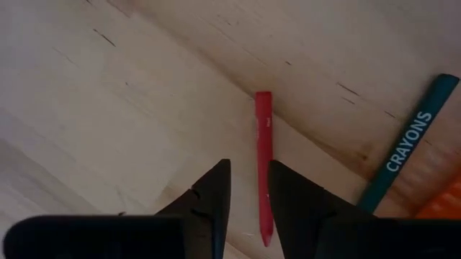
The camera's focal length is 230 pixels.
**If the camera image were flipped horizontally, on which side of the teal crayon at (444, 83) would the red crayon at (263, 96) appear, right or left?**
Right

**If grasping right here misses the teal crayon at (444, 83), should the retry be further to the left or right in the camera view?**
Right

